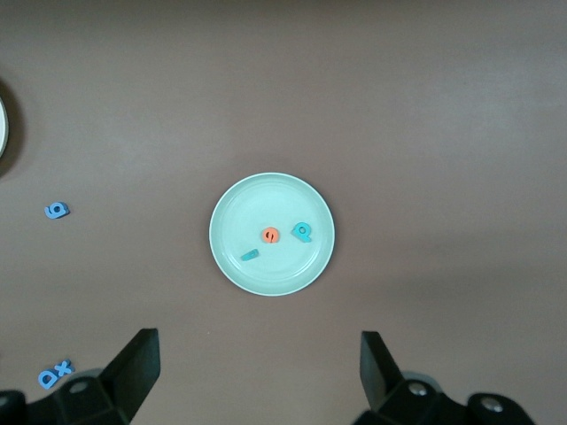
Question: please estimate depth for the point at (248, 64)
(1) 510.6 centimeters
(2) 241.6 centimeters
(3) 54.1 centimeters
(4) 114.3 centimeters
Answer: 3

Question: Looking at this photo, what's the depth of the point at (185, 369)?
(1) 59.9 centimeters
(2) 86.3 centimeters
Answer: 1

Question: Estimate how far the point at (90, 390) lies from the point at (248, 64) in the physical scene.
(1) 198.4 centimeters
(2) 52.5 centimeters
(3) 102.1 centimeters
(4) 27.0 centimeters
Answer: 2

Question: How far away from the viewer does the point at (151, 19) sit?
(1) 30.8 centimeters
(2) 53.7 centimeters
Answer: 2

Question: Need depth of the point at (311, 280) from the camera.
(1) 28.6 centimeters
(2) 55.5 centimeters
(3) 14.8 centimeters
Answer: 2

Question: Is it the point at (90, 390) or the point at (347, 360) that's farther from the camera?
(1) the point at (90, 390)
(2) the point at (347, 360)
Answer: 2

